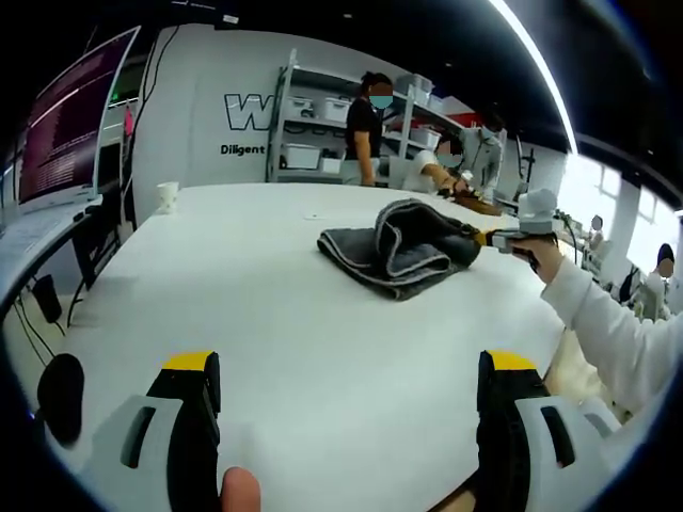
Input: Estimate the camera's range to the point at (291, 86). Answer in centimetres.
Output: 209.4
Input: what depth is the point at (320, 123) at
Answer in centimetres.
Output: 193.0
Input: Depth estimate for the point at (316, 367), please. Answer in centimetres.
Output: 18.5
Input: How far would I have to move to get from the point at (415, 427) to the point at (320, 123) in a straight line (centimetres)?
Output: 232.1
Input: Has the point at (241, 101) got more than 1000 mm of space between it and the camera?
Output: yes
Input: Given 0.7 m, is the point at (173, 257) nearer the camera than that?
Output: yes
